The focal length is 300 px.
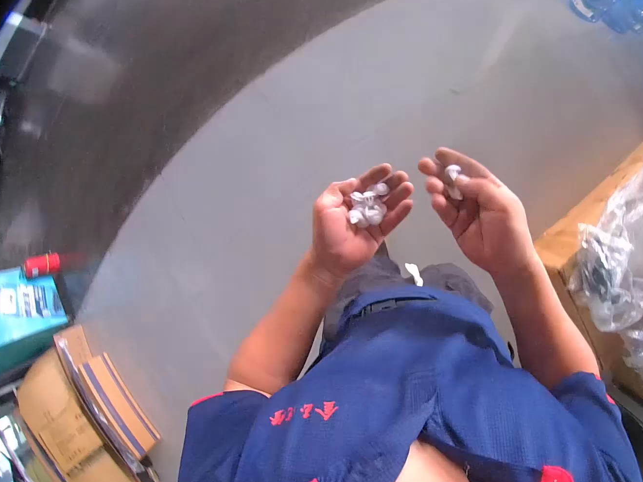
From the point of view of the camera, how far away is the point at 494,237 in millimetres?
278

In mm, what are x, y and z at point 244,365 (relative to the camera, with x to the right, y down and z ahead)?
(-112, 165, 375)

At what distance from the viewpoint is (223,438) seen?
0.763ft

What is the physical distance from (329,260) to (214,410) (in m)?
0.237

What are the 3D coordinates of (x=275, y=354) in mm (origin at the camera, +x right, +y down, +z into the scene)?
(-67, 147, 373)

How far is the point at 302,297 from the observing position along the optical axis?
14.97 inches

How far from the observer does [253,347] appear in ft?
1.238

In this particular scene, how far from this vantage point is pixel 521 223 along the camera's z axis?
10.50 inches

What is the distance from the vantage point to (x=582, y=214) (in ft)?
3.107

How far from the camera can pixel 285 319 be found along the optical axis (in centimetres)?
37.8

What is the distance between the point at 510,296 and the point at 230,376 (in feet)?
1.268

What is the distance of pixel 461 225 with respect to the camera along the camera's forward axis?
1.046 feet

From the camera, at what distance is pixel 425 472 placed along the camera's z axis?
0.488 ft

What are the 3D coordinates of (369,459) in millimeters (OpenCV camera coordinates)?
(24, 146, 159)
